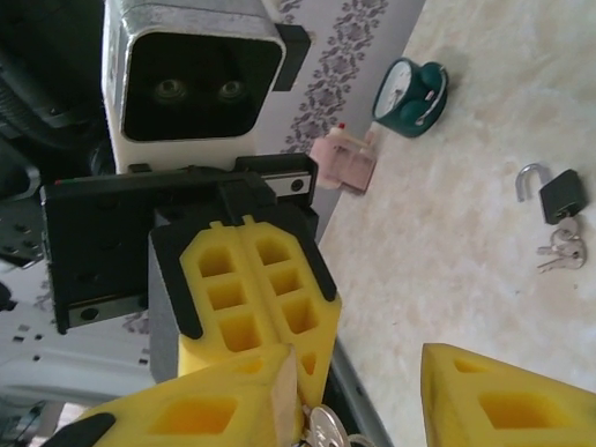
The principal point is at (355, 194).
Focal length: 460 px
Measured from the gripper fingertips, where does the black padlock sit? Use cm and the camera axes x forward, y left, z up, and give x, y, z. -> (22.2, -14.3, 3.6)
the fingertips are the origin. camera axes are x forward, y left, z up. where is the teal alarm clock, in cm? -> (42.1, -5.7, 14.6)
